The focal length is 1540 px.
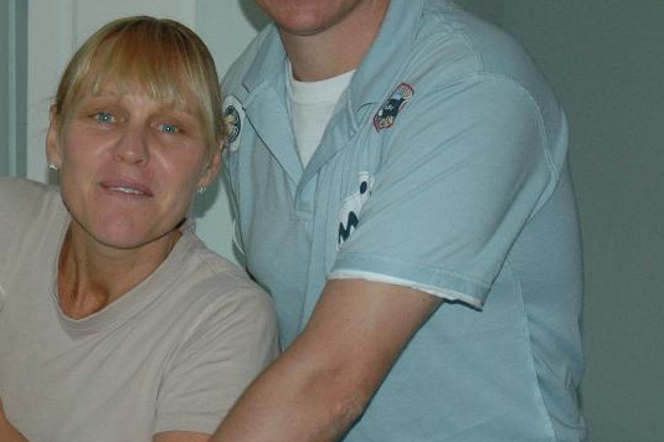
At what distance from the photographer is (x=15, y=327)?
1.73 meters

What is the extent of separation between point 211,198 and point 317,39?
79 centimetres

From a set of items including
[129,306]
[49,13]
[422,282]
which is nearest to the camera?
[422,282]

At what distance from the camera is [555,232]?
1.60m

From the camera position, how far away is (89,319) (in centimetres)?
169

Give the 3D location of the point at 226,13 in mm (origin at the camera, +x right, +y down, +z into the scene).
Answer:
(-169, -332, 2457)

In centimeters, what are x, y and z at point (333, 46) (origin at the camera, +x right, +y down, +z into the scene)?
(0, -19, 169)

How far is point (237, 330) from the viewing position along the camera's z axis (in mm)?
1634

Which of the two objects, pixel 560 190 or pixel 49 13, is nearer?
pixel 560 190

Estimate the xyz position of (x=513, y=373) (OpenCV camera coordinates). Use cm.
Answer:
(19, 16, 161)

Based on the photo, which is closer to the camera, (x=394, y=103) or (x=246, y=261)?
(x=394, y=103)

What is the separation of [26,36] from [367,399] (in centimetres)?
169

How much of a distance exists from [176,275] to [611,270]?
2563 mm

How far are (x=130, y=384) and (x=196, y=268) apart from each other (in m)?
0.15

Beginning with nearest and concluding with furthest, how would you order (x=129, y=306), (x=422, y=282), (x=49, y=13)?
(x=422, y=282) < (x=129, y=306) < (x=49, y=13)

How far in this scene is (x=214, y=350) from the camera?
162 cm

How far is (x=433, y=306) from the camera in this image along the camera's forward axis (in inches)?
57.3

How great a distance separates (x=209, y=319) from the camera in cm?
164

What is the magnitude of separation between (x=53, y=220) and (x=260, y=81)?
29 cm

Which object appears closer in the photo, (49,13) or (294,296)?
(294,296)

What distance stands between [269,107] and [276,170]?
2.9 inches

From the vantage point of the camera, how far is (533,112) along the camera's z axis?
1.51 m

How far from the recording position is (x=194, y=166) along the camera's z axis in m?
1.69
